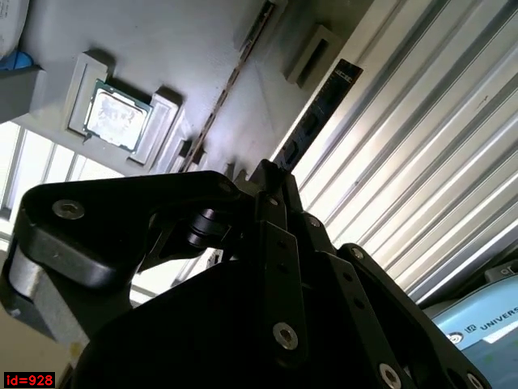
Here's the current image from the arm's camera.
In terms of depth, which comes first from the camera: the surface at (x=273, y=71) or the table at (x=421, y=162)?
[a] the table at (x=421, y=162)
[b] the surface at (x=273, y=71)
[b]
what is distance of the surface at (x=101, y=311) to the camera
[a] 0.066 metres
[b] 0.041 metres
[a]
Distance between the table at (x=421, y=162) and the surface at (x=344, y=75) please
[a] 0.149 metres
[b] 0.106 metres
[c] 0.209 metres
[a]
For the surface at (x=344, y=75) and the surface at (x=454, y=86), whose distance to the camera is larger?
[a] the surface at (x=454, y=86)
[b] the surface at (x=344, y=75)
[a]
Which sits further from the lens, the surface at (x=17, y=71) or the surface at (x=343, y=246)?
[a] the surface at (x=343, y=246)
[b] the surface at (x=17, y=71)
[b]
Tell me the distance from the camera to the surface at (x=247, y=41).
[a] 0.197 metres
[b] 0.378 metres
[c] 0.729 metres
[a]
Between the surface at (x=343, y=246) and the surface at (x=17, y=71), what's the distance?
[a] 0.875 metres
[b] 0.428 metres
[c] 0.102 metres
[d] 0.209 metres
[d]
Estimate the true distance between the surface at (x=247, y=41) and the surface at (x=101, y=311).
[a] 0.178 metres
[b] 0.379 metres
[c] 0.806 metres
[a]
